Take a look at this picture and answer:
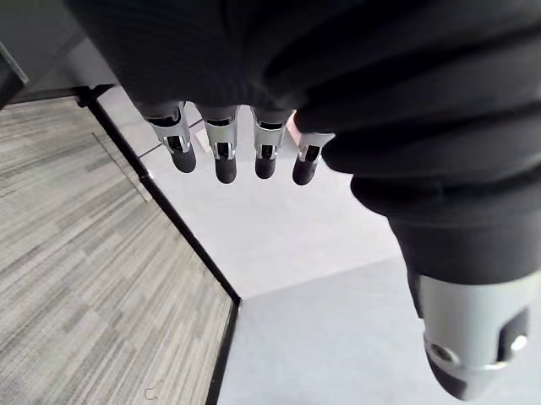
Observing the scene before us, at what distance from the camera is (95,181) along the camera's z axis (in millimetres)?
891

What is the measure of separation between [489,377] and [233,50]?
0.594 ft

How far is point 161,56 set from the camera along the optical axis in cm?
6.7

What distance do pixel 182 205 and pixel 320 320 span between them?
0.80 metres

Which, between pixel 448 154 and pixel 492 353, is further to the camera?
pixel 492 353

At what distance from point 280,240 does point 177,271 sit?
1.565 ft

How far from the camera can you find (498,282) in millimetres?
99

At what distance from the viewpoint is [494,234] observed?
0.283 feet

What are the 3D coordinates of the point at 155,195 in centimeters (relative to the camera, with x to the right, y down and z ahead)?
(-54.2, -7.1, 113.6)

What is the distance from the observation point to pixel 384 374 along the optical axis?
0.81 meters

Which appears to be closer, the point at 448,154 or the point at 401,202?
the point at 448,154

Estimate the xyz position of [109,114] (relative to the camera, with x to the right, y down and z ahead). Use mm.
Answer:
(-653, -379, 995)

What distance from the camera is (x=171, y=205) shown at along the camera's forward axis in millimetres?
1174

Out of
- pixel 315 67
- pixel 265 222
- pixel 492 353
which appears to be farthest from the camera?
pixel 265 222

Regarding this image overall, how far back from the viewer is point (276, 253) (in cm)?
127.7

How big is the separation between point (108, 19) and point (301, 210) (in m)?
1.10

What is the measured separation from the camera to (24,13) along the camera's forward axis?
44.7cm

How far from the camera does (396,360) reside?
0.82 metres

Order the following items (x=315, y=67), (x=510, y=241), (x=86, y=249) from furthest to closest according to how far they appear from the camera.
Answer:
(x=86, y=249)
(x=510, y=241)
(x=315, y=67)

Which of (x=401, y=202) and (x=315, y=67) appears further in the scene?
(x=401, y=202)

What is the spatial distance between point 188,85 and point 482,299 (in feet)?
0.45

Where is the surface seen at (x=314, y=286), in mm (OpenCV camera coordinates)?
(190, 377, 1274)

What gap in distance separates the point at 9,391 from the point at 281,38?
823mm
